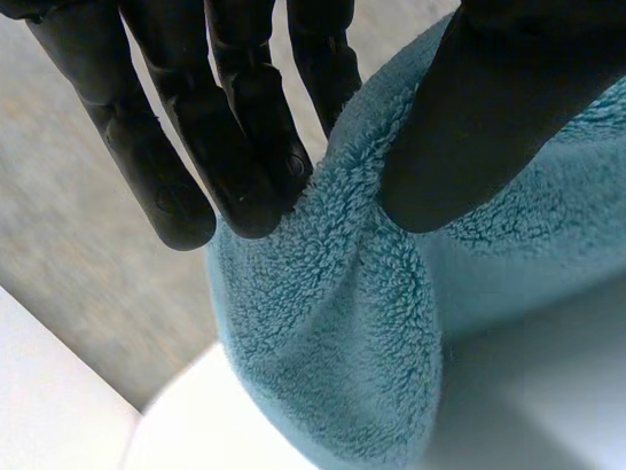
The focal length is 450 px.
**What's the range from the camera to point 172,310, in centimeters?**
about 64.2 cm

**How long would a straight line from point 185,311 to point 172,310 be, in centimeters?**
about 1.8 cm

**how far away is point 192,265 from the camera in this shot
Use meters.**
about 0.637 m

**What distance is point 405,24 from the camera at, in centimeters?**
about 63.9 cm

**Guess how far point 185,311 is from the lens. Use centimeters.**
about 64.6 cm

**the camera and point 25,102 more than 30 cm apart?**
yep

